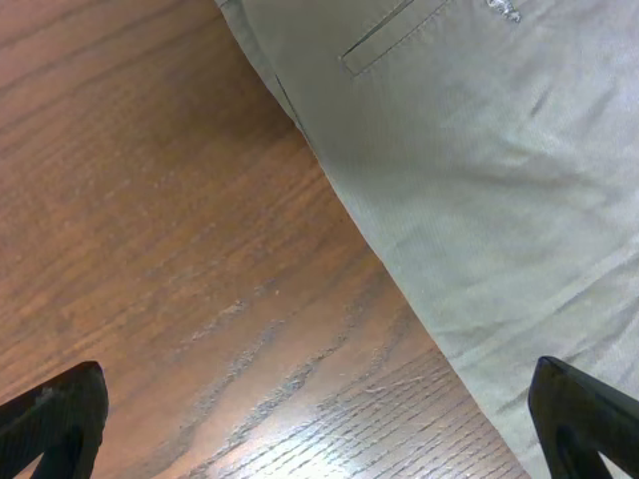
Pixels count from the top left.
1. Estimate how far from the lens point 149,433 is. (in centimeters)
21.0 cm
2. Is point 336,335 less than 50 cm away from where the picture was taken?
yes
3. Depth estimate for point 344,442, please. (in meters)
0.207 m
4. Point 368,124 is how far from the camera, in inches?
7.5 in
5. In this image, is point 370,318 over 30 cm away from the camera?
no
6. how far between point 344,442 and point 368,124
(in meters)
0.149 m
